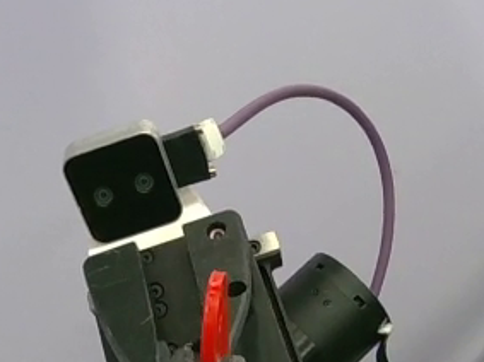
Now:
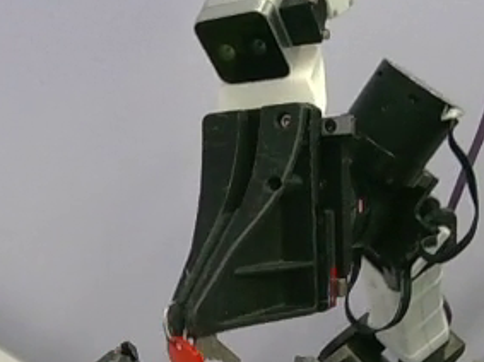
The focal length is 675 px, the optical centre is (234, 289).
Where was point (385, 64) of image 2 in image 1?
moved
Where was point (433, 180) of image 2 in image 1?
moved
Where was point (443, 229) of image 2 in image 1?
moved
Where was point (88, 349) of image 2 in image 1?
out of view
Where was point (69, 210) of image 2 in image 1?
out of view
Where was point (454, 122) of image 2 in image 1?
moved
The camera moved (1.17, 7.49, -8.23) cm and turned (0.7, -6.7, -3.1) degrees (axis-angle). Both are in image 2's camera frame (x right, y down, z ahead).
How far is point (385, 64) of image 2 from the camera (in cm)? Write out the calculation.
In image 1: it moved, so can't triangulate
Depth ≈ 37.3 cm
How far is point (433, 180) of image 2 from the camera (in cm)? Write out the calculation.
In image 1: it moved, so can't triangulate
Depth ≈ 42.1 cm
